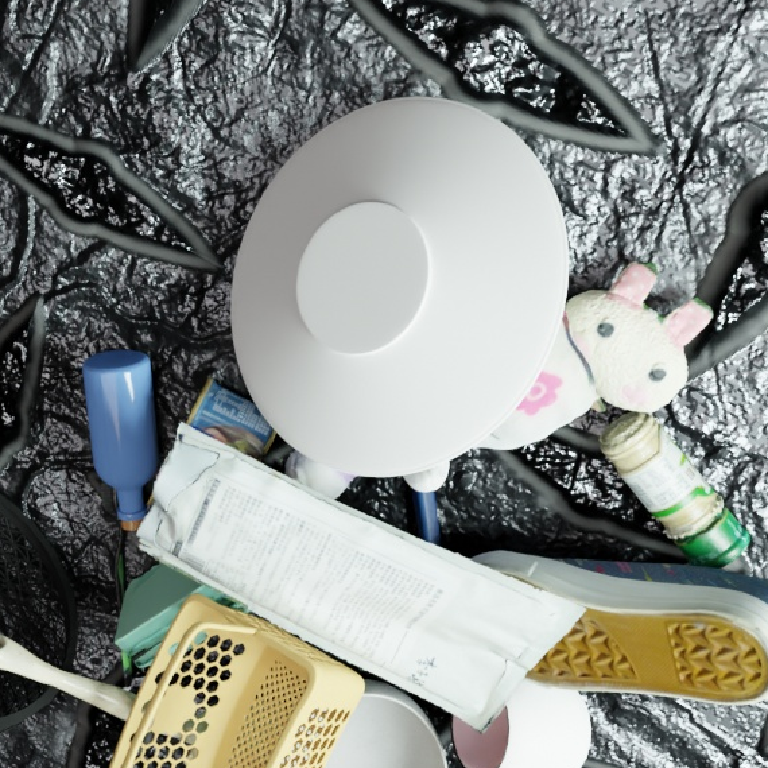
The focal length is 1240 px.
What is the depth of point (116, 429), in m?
0.867
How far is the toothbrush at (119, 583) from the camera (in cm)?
96.4
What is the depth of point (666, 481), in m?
0.762
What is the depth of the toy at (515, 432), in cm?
77.7
